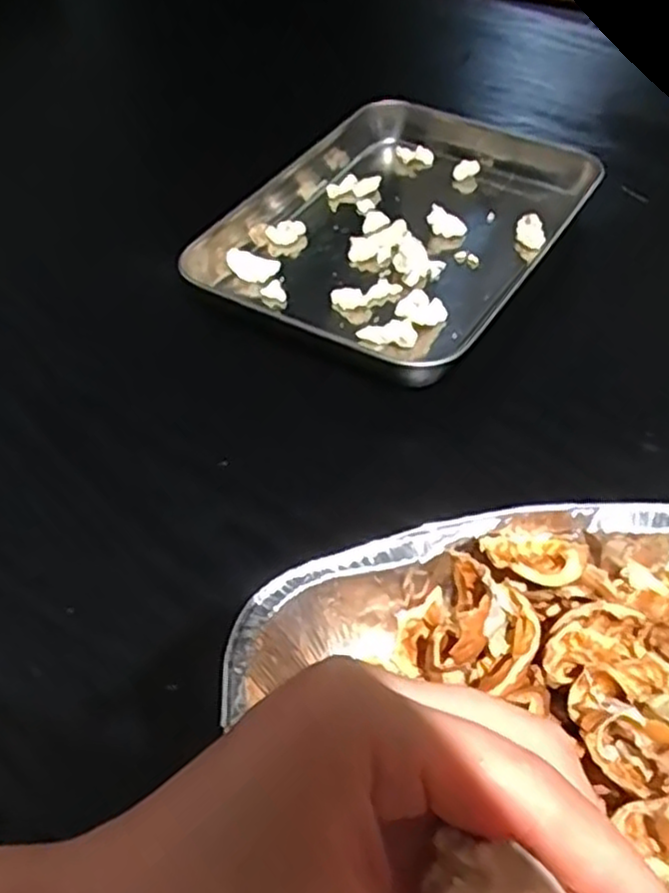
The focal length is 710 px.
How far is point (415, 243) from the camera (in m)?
0.438
